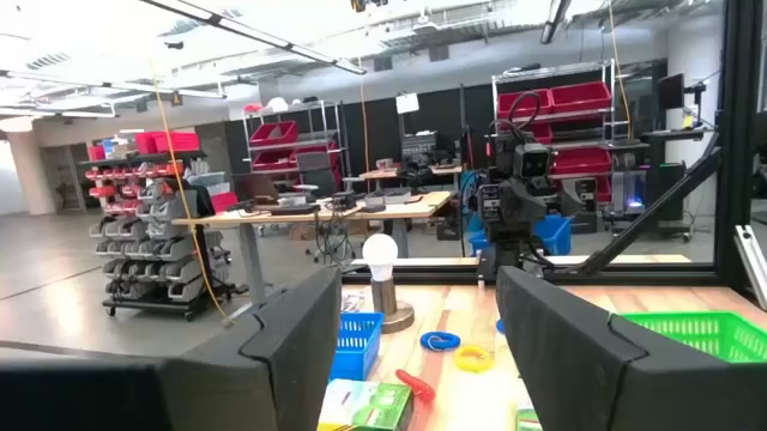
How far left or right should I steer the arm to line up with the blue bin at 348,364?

The TCP must translate sideways to align with the blue bin at 348,364, by 5.8 cm left.

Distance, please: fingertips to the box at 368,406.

Distance from the fingertips to the box at 368,406: 35.3 cm.

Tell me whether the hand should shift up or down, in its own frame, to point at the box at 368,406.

In gripper coordinates, the vertical direction toward the box at 368,406 is down.

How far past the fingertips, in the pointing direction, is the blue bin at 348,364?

In the gripper's forward direction, the gap from the tips to the blue bin at 348,364 measures 28.7 cm.

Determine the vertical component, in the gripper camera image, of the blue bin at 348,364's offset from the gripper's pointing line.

To bring the jaws onto the blue bin at 348,364 vertically in the wrist view, the gripper should travel 27.3 cm down.

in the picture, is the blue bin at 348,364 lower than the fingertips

Yes.

